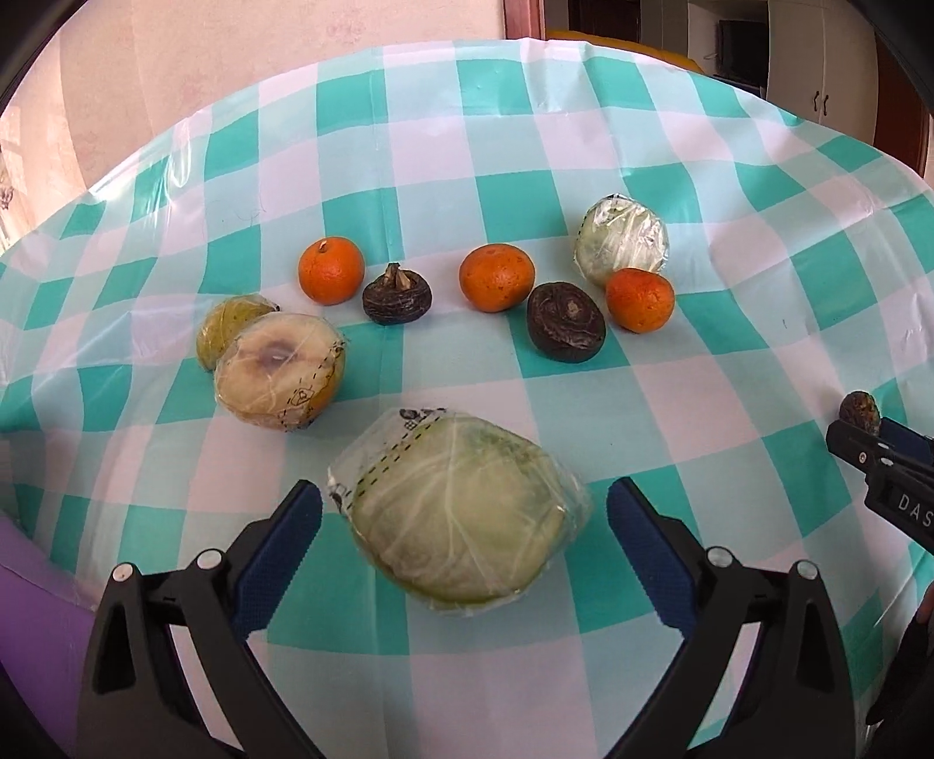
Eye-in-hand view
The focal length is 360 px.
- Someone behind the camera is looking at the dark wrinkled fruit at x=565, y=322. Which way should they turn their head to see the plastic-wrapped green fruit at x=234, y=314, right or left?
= left
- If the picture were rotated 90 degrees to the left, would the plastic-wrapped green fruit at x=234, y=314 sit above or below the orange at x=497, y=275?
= below
